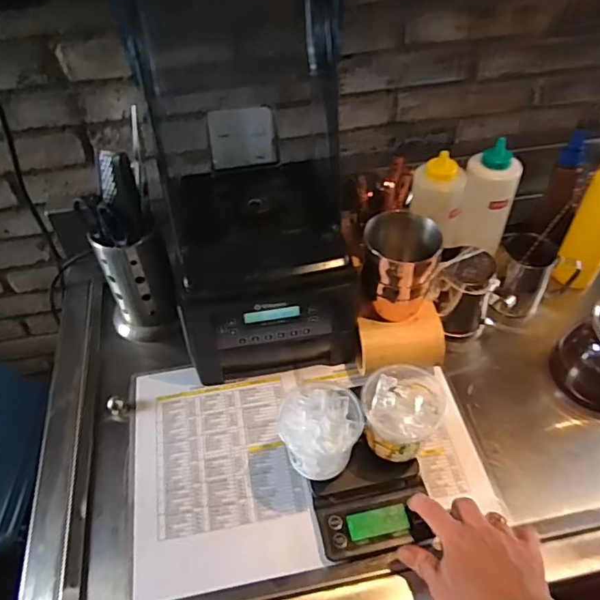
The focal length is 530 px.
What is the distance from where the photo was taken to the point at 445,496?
1.933ft

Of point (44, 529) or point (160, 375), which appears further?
point (160, 375)

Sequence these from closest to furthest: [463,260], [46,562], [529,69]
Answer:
[46,562] < [463,260] < [529,69]

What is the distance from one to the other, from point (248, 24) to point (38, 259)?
0.532m

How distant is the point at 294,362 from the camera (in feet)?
2.334

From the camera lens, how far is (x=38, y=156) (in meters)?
0.798

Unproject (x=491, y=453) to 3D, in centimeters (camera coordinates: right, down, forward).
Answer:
(24.1, 19.4, 65.6)

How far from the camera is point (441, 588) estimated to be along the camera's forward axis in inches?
18.30

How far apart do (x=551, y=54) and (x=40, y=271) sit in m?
0.924

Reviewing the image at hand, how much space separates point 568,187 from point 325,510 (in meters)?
0.638

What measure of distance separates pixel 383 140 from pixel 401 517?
586 millimetres

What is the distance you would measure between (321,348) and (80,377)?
1.076 feet

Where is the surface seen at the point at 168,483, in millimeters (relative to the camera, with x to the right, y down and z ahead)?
(-153, 214, 612)

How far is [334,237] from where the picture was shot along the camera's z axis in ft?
2.078

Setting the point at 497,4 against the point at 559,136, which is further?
the point at 559,136

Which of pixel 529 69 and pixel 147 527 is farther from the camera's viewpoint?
pixel 529 69

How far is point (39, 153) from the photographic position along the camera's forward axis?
0.794 meters

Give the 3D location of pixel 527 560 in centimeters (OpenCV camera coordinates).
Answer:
(20.1, 23.0, 45.6)

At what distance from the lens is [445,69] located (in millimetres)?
811

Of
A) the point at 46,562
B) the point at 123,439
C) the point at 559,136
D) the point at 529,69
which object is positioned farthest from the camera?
the point at 559,136

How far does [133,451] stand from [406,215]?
0.436 m

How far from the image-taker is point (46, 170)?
0.814 metres

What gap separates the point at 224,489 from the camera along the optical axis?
606 mm
